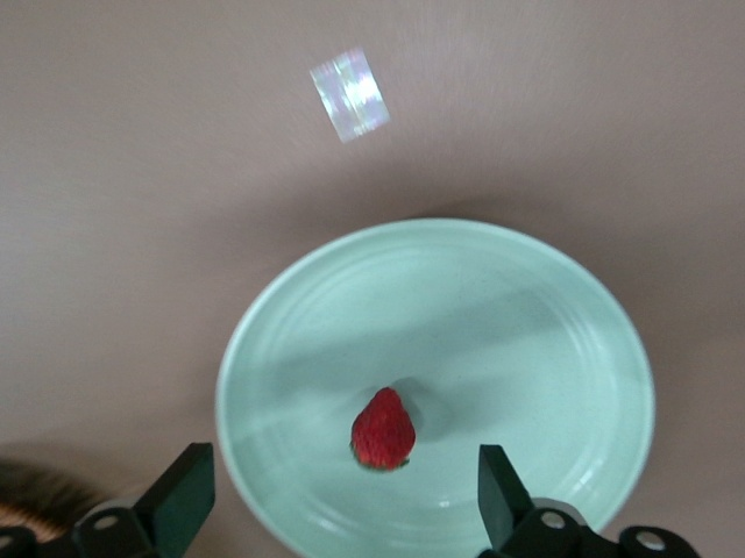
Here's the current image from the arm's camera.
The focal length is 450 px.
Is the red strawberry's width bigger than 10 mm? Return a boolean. True
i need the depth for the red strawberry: 203 mm.
